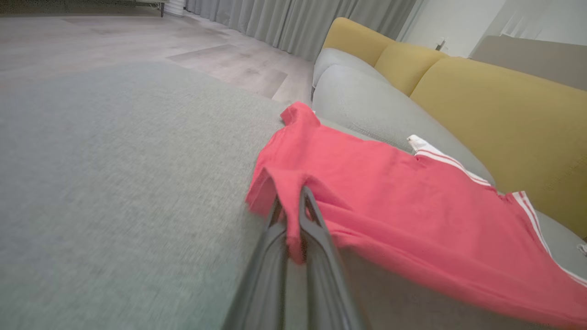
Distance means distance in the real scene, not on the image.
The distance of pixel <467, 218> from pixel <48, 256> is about 383 millimetres.
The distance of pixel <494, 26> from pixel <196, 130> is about 2076 millimetres.
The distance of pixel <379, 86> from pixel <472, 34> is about 1167 millimetres.
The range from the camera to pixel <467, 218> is 274 millimetres.
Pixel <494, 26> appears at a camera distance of 1405 millimetres.
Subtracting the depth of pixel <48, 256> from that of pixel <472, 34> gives 1456 millimetres.
